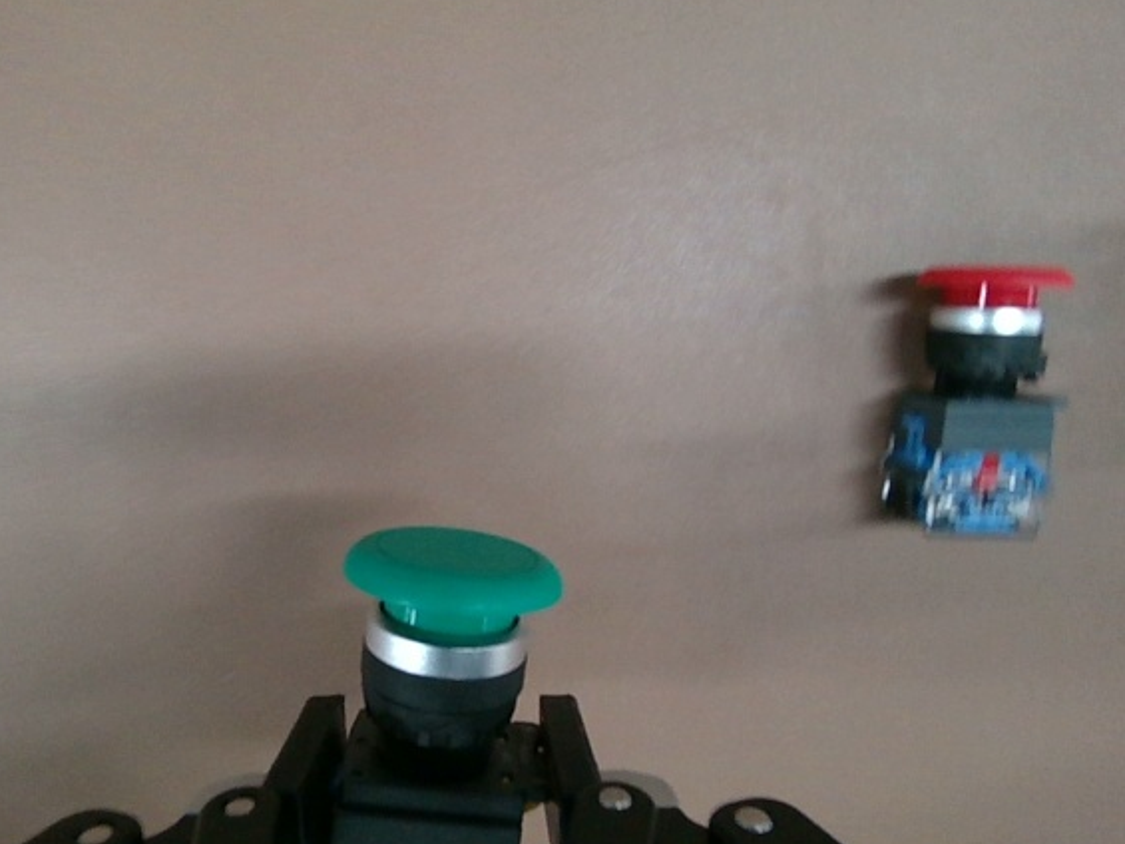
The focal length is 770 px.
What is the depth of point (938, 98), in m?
0.234
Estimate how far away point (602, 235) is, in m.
0.239
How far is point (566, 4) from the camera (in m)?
0.229
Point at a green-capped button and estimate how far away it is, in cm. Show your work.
Position in the image: (458, 586)
Edges: (348, 578), (560, 593)
Size in pixels = sqrt((560 - 348)^2 + (593 - 578)^2) = 213 px
True size ≈ 3.7 cm
Depth = focal length * true size / size in pixels = 770 * 3.7 / 213 = 13.4 cm
